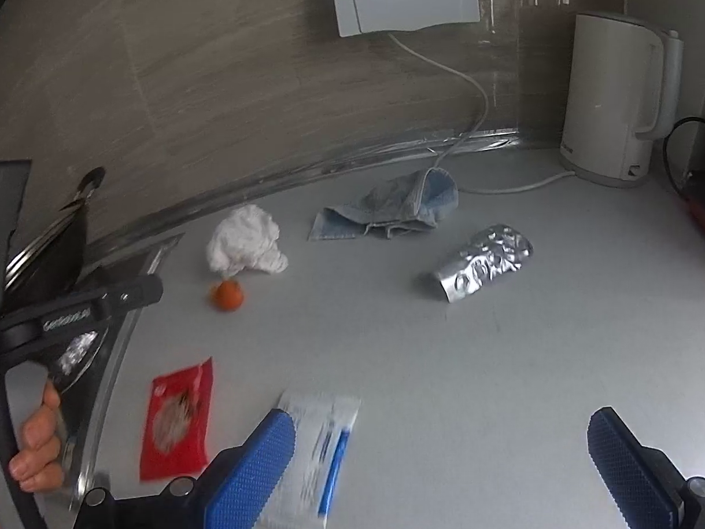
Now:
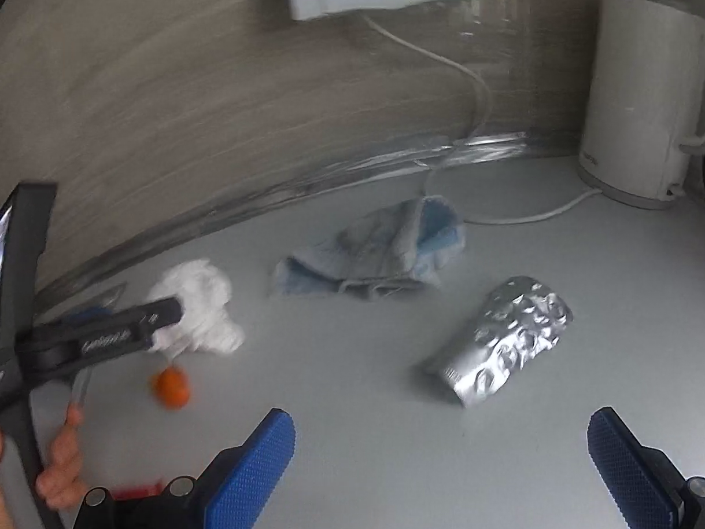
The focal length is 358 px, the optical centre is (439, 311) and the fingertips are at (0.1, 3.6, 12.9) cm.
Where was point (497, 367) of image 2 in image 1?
[472, 275]
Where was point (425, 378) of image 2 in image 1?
[422, 283]
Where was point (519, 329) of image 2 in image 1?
[489, 252]
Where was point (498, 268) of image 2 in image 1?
[483, 220]
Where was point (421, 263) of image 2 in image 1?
[425, 211]
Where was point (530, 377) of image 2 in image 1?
[498, 287]
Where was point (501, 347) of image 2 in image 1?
[476, 261]
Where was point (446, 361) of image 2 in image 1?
[436, 269]
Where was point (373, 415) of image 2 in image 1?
[382, 306]
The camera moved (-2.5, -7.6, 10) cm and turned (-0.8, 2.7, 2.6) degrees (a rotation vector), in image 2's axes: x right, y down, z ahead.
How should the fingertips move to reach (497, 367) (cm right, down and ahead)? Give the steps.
Match in image 1: (472, 275)
Lens distortion: small
Corrected for the turn = (472, 275) rotated by (0.8, -2.7, -2.6) degrees = (453, 269)
Shift in y = 269 - 367 = -98 px
Pixels from centre = 269 - 311 = -42 px
Depth = (focal length · move down - pixels from centre · move ahead) / shift = (358 · (-7.6) - (-42) · 10) / (-98) = (-2720.8 - (-420)) / (-98) = -2300.8 / (-98) = 23.5 cm
Right of the camera = (x - centre x) · depth / focal length = (497 - 439) · 23.5 / 358 = 3.8 cm
Down from the camera = (y - centre y) · depth / focal length = (367 - 311) · 23.5 / 358 = 3.7 cm
From the fingertips = (right, down, depth) - fingertips = (3.8, 3.7, 23.5) - (0.1, 3.6, 12.9) = (3.7, 0.1, 10.6) cm
Between the fingers? no
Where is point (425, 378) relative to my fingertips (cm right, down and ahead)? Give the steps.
Match in image 1: (422, 283)
Lens distortion: small
Corrected for the turn = (422, 283) rotated by (0.8, -2.7, -2.6) degrees = (404, 279)
Shift in y = 279 - 378 = -99 px
Pixels from centre = 279 - 311 = -32 px
Depth = (focal length · move down - pixels from centre · move ahead) / shift = (358 · (-7.6) - (-32) · 10) / (-99) = (-2720.8 - (-320)) / (-99) = -2400.8 / (-99) = 24.3 cm
Right of the camera = (x - centre x) · depth / focal length = (425 - 439) · 24.3 / 358 = -1.0 cm
Down from the camera = (y - centre y) · depth / focal length = (378 - 311) · 24.3 / 358 = 4.5 cm
From the fingertips = (right, down, depth) - fingertips = (-1.0, 4.5, 24.3) - (0.1, 3.6, 12.9) = (-1.1, 0.9, 11.4) cm
Between the fingers? no
